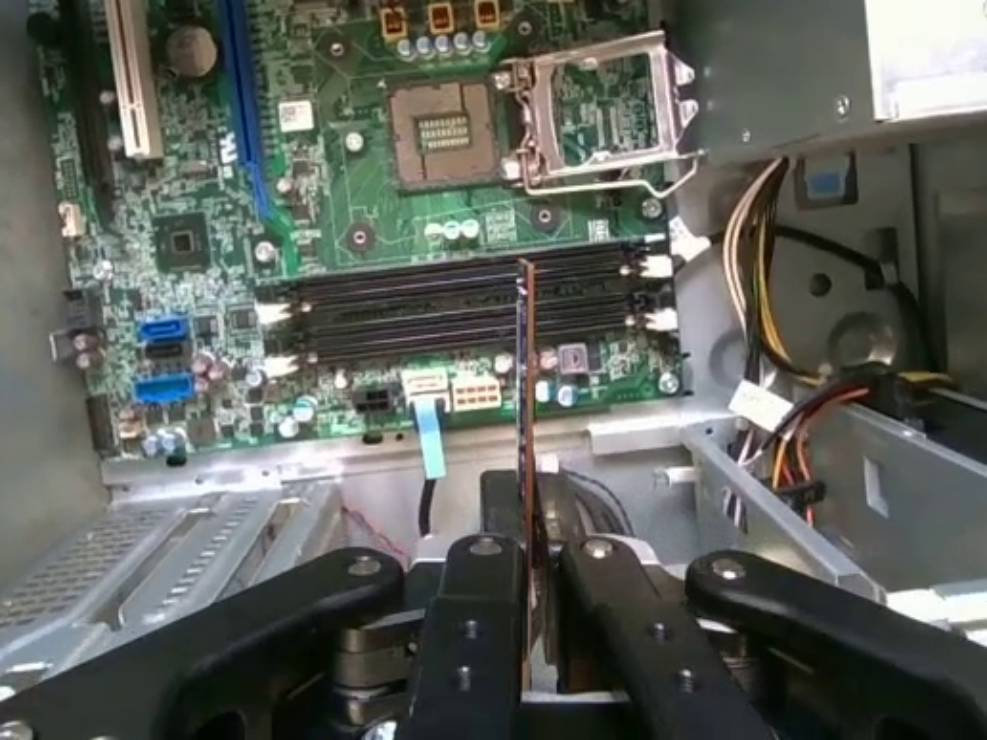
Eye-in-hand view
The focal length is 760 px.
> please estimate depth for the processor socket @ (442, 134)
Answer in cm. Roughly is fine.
30 centimeters
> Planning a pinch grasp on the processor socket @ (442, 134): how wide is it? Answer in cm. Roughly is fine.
4 centimeters
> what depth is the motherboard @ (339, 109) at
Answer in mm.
299 millimeters
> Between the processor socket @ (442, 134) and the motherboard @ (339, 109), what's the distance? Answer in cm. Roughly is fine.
4 centimeters
